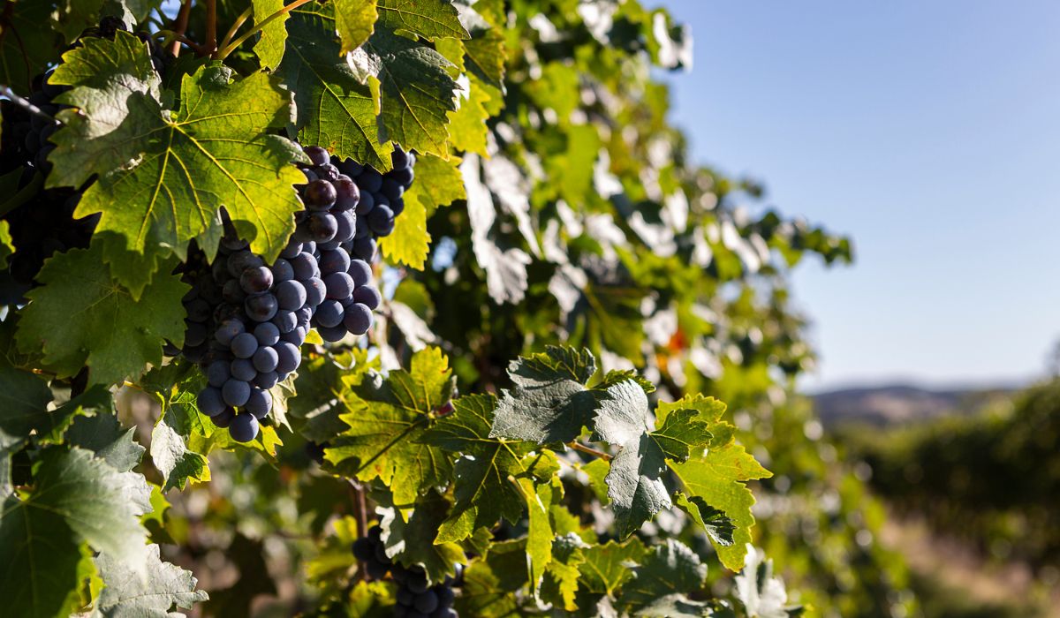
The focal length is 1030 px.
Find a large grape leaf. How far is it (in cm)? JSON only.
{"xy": [173, 156], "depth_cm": 52.0}
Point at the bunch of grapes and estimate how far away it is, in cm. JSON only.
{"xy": [276, 303], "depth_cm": 54.1}
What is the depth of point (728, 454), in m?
0.596
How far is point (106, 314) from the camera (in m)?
0.534
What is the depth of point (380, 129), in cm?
56.2
